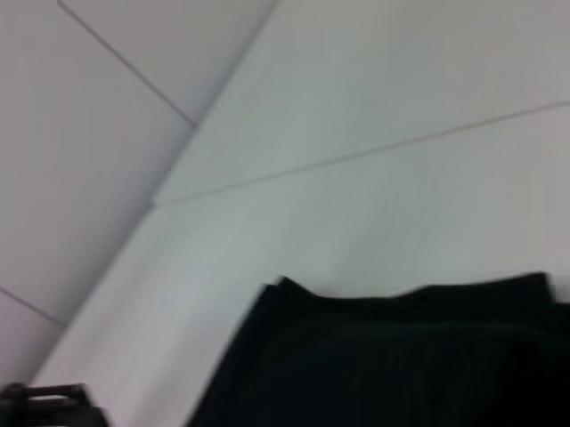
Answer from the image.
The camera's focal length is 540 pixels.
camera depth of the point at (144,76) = 91.6 centimeters.
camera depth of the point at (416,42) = 57.8 centimeters.
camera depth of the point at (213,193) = 71.1 centimeters.
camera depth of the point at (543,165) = 35.1 centimeters.
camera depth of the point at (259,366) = 40.1 centimeters.
